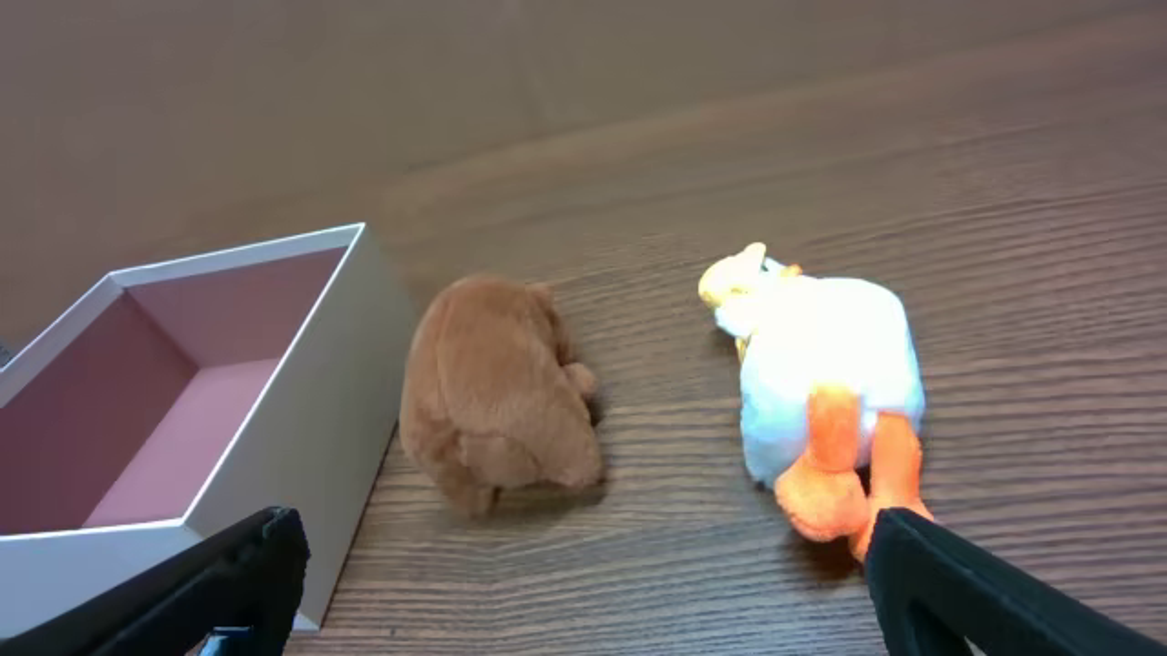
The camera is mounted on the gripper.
[INFO] width of the brown plush seen at (500,394): 9.8 cm.
[INFO] d(the white duck plush seen at (825,381), the brown plush seen at (500,394)): 12.6 cm.
[INFO] closest between the white duck plush seen at (825,381) and the brown plush seen at (500,394): The white duck plush.
